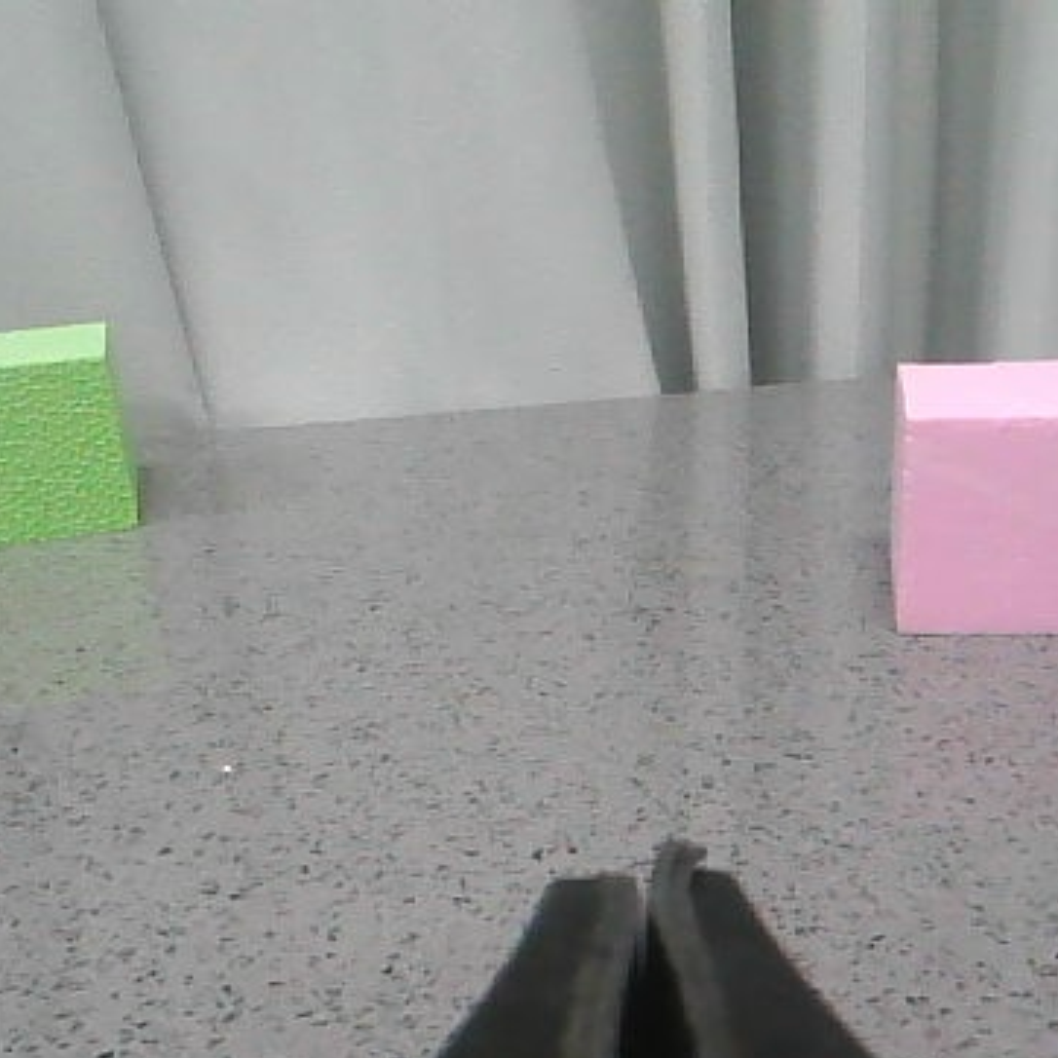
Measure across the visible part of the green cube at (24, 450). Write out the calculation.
Physical size ~ 6.9 cm
Opposite edges: (10, 335), (36, 538)
Apparent size = sqrt((36 - 10)**2 + (538 - 335)**2) = 205 px
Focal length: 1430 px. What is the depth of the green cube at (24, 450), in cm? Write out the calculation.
Distance = focal length * physical size / apparent size = 1430 * 6.9 / 205 = 48.1 cm
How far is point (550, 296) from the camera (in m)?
0.615
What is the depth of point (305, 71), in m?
0.566
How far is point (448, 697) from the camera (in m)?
0.362
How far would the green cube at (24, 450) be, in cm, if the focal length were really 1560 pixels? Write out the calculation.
Distance = focal length * physical size / apparent size = 1560 * 6.9 / 205 = 52.5 cm
